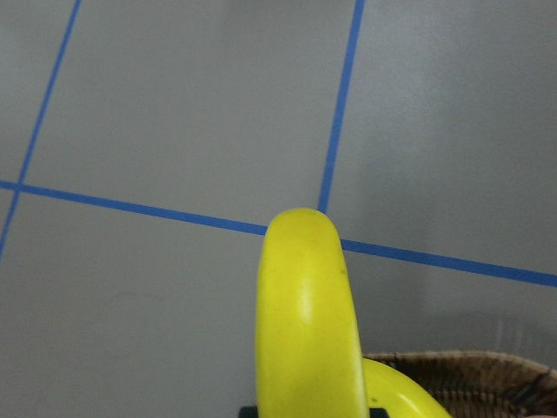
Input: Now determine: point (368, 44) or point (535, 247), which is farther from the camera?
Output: My answer is point (368, 44).
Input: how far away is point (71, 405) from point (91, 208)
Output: 252 mm or so.
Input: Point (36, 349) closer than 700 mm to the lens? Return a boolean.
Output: True
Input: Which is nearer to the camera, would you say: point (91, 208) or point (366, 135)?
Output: Point (366, 135), it seems.
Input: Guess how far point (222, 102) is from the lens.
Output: Close to 512 mm.
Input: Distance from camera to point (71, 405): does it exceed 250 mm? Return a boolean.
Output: True
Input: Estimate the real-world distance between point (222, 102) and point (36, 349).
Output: Somewhere around 412 mm.
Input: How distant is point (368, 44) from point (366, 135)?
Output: 107 mm
